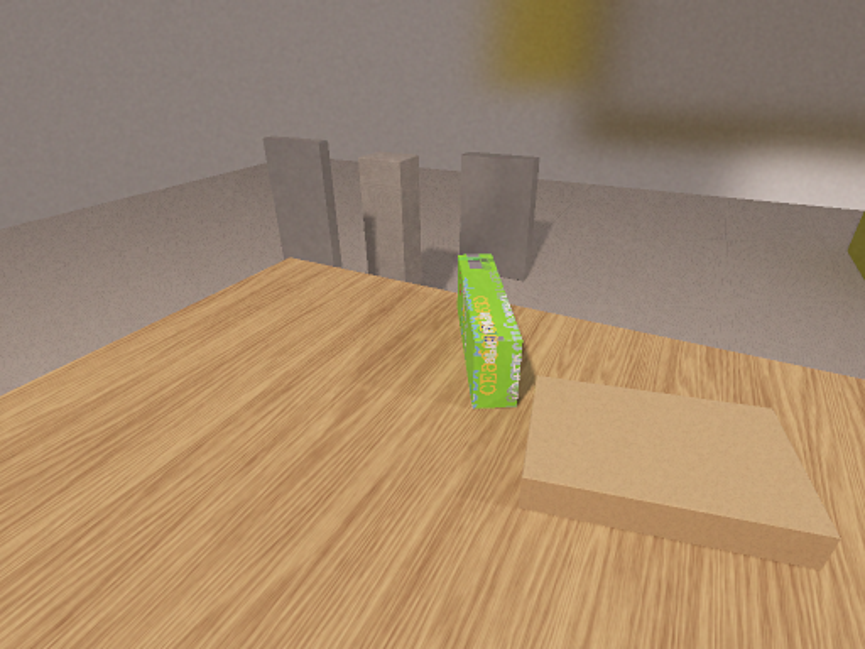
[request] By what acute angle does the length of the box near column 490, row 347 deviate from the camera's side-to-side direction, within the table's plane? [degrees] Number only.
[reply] 89
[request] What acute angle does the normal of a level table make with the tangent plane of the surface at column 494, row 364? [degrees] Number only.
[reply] 0
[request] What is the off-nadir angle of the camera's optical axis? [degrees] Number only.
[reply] 61
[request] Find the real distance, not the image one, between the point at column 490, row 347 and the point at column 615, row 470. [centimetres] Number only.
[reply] 11
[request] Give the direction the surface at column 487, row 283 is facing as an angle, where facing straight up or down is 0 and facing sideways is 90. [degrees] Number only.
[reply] 0
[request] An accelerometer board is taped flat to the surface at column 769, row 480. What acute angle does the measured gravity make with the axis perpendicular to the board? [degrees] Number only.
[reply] 0
